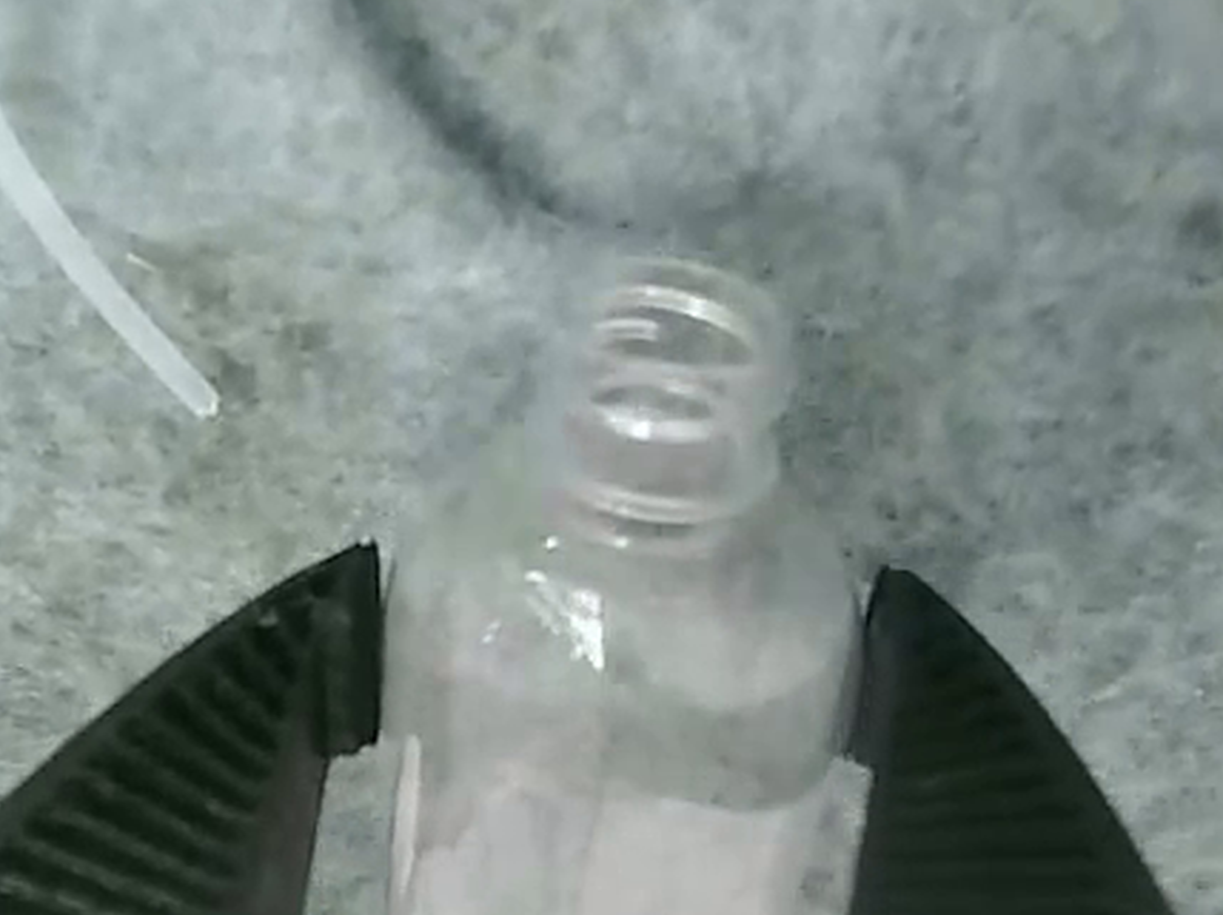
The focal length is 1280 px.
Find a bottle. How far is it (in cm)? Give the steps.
Location: (614, 659)
Endpoints: (389, 663), (845, 670)
Size in the image = sqrt((845 - 389)^2 + (670 - 663)^2) = 456 px
Physical size: about 4.2 cm
Depth = focal length * physical size / size in the image = 1280 * 4.2 / 456 = 11.8 cm
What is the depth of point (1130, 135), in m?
0.105
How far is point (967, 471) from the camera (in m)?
0.125
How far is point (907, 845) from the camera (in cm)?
9.2
